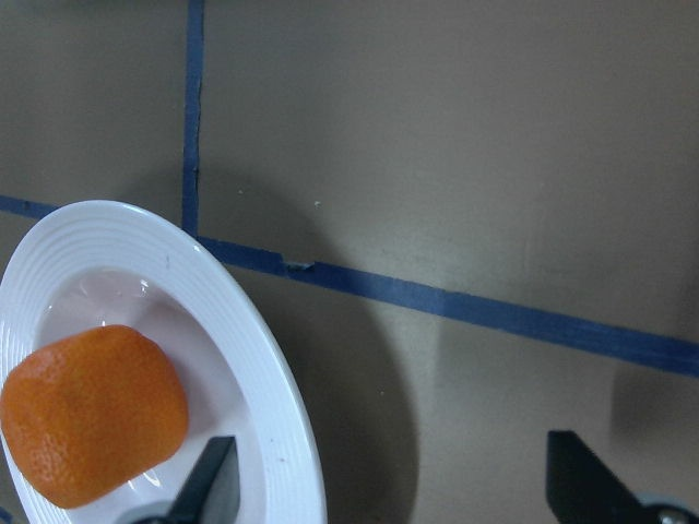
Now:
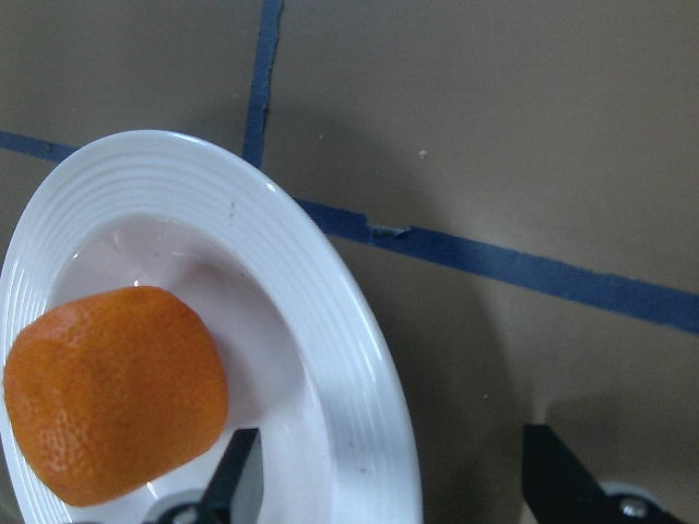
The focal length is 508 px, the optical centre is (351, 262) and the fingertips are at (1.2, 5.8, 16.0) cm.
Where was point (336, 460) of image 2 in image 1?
[264, 453]
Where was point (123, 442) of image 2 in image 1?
[97, 454]
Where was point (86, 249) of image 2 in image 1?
[60, 296]
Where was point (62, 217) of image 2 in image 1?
[38, 272]
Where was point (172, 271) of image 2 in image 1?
[133, 308]
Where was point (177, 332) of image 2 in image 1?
[136, 362]
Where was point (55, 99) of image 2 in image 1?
[25, 164]
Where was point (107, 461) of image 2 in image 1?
[85, 470]
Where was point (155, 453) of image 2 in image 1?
[123, 461]
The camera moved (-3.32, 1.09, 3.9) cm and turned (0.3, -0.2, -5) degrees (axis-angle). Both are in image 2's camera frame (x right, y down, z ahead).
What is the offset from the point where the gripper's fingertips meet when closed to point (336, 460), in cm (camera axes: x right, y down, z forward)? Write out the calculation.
In image 1: (264, 453)
Lens distortion: small
Corrected for the turn = (264, 453) rotated by (-0.3, 0.2, 5) degrees = (249, 448)
Parallax in x = 249 - 336 = -87 px
Pixels from centre = 249 - 351 = -102 px
Depth = (focal length * move right - pixels from centre * move ahead) / parallax = (508 * (-3.32) - (-102) * 3.9) / (-87) = (-1686.56 - (-397.8)) / (-87) = -1288.76 / (-87) = 14.8 cm
Right of the camera = (x - centre x) * depth / focal length = (336 - 351) * 14.8 / 508 = -0.4 cm
Down from the camera = (y - centre y) * depth / focal length = (460 - 262) * 14.8 / 508 = 5.8 cm
Offset = (right, down, depth) - fingertips = (-0.4, 5.8, 14.8) - (1.2, 5.8, 16.0) = (-1.6, 0.0, -1.2) cm
If I closed now, would that point be between the fingertips? yes
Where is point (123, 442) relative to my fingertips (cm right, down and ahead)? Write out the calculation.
In image 1: (97, 454)
Lens distortion: small
Corrected for the turn = (97, 454) rotated by (-0.3, 0.2, 5) degrees = (83, 434)
Parallax in x = 83 - 123 = -40 px
Pixels from centre = 83 - 351 = -268 px
Depth = (focal length * move right - pixels from centre * move ahead) / parallax = (508 * (-3.32) - (-268) * 3.9) / (-40) = (-1686.56 - (-1045.2)) / (-40) = -641.36 / (-40) = 16.0 cm
Right of the camera = (x - centre x) * depth / focal length = (123 - 351) * 16.0 / 508 = -7.2 cm
Down from the camera = (y - centre y) * depth / focal length = (442 - 262) * 16.0 / 508 = 5.7 cm
Offset = (right, down, depth) - fingertips = (-7.2, 5.7, 16.0) - (1.2, 5.8, 16.0) = (-8.4, -0.1, 0.0) cm
If I closed now, would that point be between the fingertips? no
